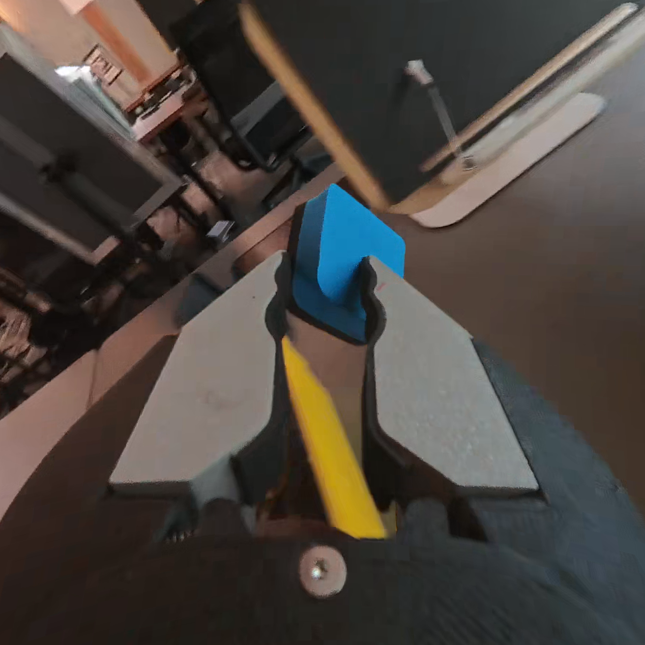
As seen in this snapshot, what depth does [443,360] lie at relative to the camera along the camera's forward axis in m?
0.088

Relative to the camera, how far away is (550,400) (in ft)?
0.877

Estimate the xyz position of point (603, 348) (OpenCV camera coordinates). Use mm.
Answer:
(191, 17, 268)

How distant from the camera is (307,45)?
0.984 feet

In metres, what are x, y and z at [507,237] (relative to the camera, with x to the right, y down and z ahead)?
(0.174, -0.081, 0.364)

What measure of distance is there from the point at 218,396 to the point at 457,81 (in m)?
0.340

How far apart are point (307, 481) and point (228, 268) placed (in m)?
0.394

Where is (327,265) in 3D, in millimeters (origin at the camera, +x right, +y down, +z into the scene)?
(2, -20, 137)

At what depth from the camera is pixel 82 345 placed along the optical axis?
240.8 centimetres

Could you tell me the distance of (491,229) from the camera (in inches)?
14.94

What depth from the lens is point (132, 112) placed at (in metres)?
3.329

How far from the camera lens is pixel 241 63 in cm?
153.6

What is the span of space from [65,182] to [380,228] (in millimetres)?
648

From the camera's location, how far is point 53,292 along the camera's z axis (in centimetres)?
201.0

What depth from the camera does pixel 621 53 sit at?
0.994 ft

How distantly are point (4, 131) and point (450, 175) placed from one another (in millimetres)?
660

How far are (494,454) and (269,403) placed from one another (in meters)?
0.042
